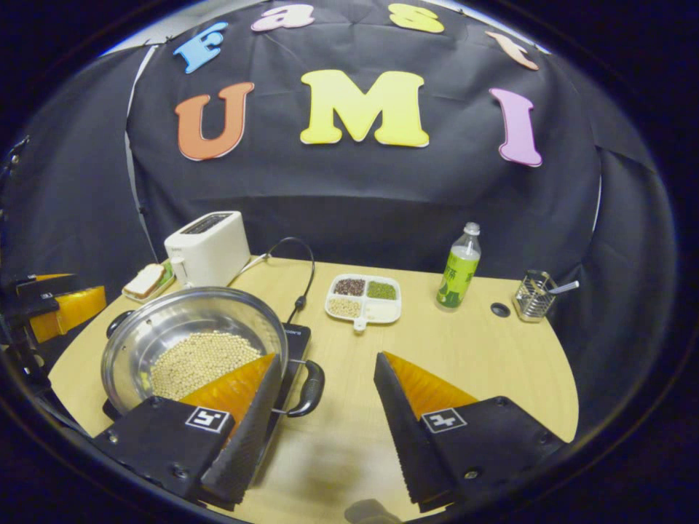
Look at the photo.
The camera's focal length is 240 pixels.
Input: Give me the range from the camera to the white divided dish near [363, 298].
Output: It's 489 mm away.
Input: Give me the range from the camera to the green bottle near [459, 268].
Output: It's 423 mm away.
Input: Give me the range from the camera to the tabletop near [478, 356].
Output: It's 360 mm away.
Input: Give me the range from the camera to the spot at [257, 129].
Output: It's 527 mm away.
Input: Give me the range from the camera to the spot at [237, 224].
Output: It's 542 mm away.
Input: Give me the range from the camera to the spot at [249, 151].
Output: It's 565 mm away.
